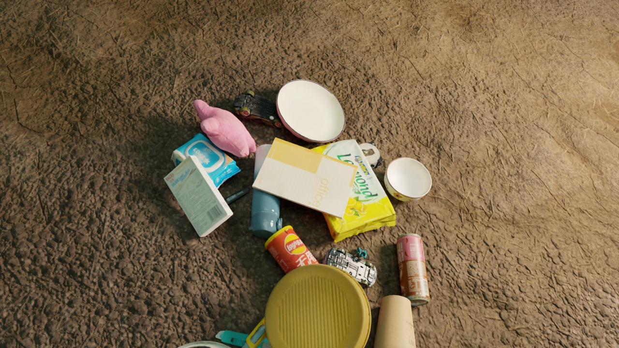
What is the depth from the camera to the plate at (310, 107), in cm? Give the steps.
Edge pixels: (276, 111), (343, 111)
True span parallel to the image plane ≈ 17.2 cm
Apparent span = 343 − 276 = 67 px
Focal length ≈ 440 px
Distance from the camera = focal length × true span / apparent span = 440 × 17.2 / 67 = 113.0 cm
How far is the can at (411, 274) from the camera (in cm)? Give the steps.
Edge pixels: (407, 233), (417, 305)
True span parallel to the image plane ≈ 15.8 cm
Apparent span = √((417 − 407)² + (305 − 233)²) = 73 px
Distance from the camera = focal length × true span / apparent span = 440 × 15.8 / 73 = 95.2 cm
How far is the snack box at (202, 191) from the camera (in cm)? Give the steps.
Edge pixels: (177, 165), (217, 227)
True span parallel to the image plane ≈ 15.7 cm
Apparent span = √((217 − 177)² + (227 − 165)²) = 74 px
Distance from the camera = focal length × true span / apparent span = 440 × 15.7 / 74 = 93.4 cm
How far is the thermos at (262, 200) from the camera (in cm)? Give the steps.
Edge pixels: (271, 144), (263, 238)
True span parallel to the image plane ≈ 21.3 cm
Apparent span = √((271 − 263)² + (238 − 144)²) = 94 px
Distance from the camera = focal length × true span / apparent span = 440 × 21.3 / 94 = 99.7 cm
